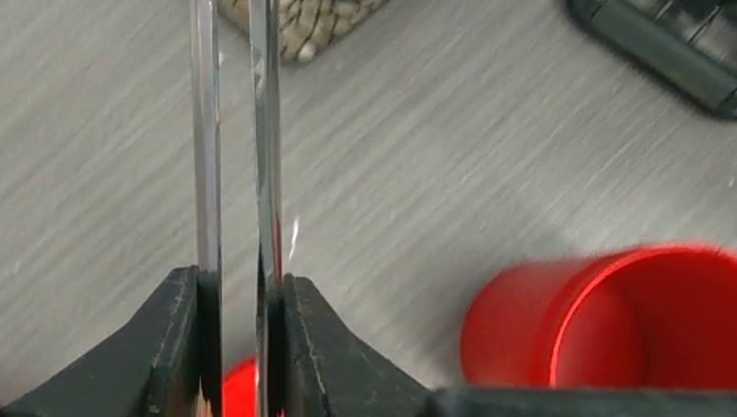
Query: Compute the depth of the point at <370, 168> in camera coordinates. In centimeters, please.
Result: Its depth is about 43.6 centimeters.
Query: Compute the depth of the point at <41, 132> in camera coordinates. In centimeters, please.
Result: Its depth is about 42.0 centimeters.
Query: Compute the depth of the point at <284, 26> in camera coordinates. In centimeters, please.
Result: Its depth is about 42.6 centimeters.
